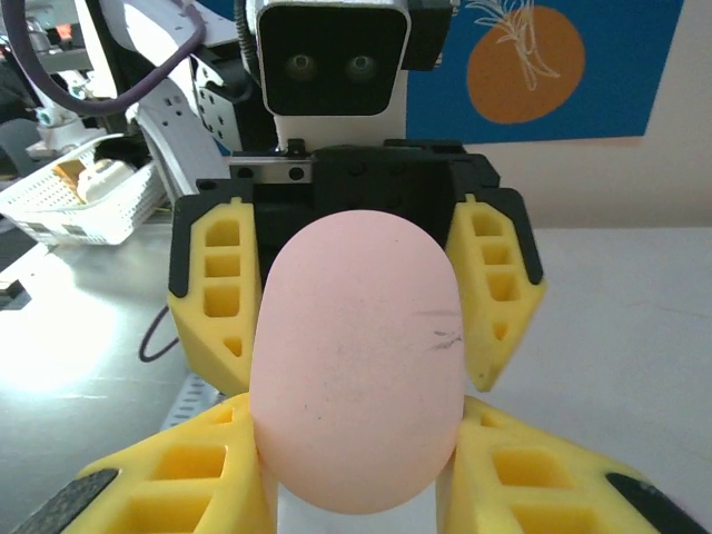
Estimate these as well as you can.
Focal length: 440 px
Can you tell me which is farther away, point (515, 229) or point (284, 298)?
point (515, 229)

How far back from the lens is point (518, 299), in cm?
13.7

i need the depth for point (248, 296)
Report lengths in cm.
12.9

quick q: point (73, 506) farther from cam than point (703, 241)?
no

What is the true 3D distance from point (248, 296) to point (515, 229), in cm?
9.1

